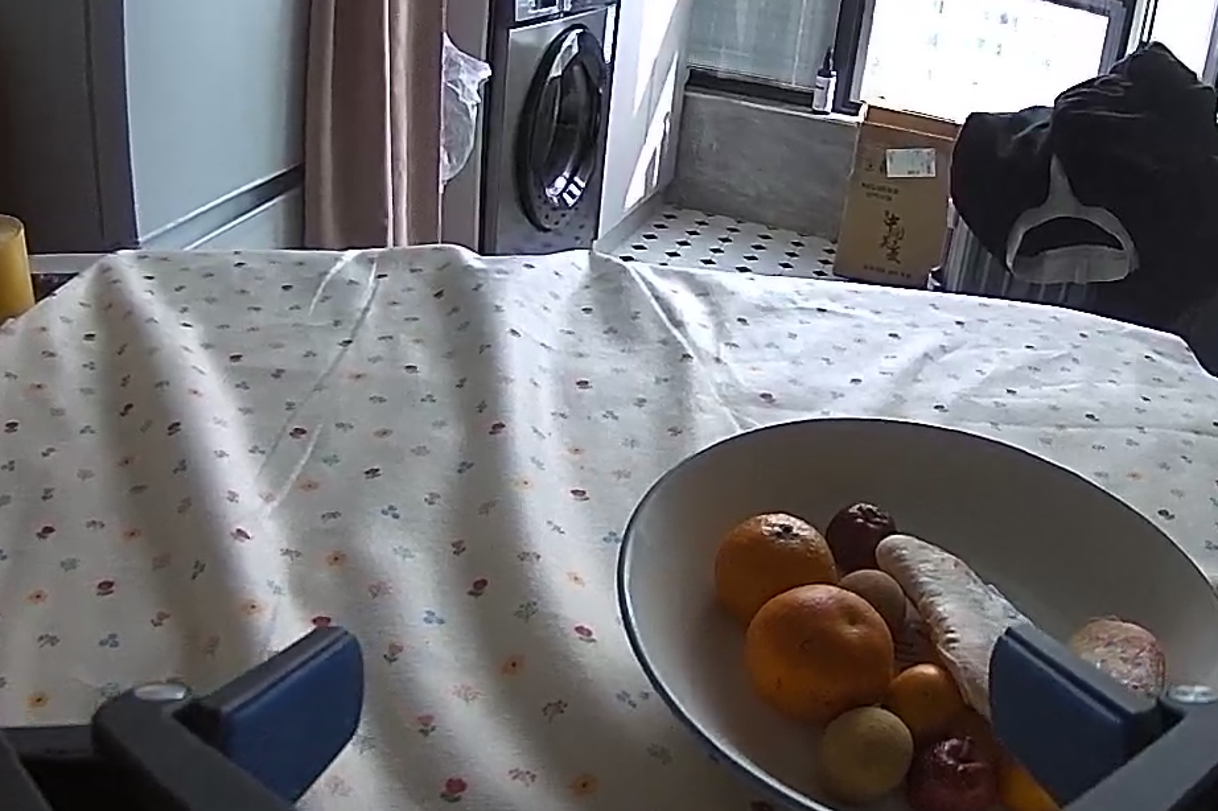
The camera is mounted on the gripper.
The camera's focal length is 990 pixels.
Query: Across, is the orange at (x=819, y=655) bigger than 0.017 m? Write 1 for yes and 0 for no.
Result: 1
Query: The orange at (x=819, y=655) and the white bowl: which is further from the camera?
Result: white bowl
